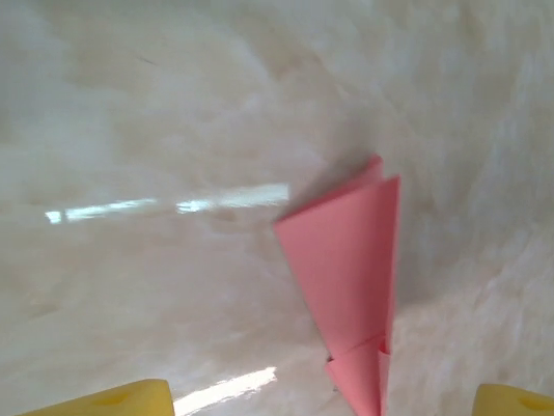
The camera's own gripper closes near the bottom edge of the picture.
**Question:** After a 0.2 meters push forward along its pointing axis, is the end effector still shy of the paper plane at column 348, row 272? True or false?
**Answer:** false

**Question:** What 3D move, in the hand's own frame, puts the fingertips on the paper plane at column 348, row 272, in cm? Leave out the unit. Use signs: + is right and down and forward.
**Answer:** [1.6, 5.3, 15.8]

